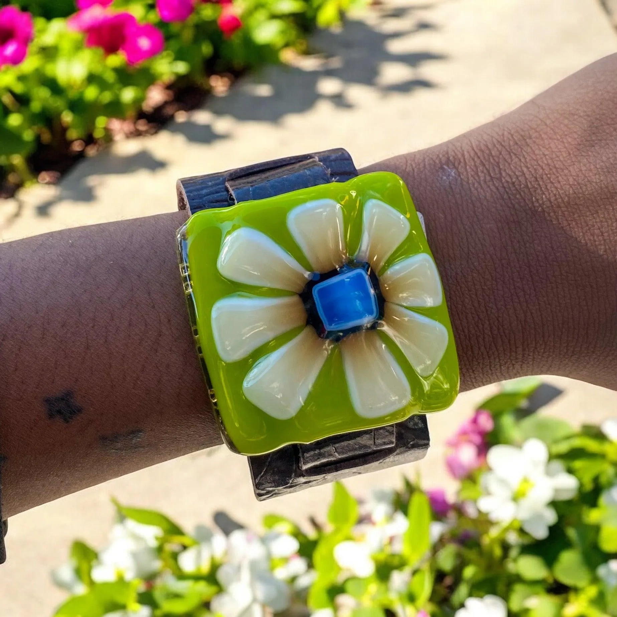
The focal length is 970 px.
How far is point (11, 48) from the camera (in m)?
0.454
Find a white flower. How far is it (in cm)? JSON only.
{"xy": [329, 315], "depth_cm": 21.8}
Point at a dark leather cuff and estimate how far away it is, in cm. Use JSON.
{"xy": [337, 447], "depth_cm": 23.2}
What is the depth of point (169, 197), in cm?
52.5
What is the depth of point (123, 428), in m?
0.235
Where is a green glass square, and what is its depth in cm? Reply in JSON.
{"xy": [348, 357], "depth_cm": 22.6}
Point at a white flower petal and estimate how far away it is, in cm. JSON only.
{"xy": [252, 322], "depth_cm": 22.0}
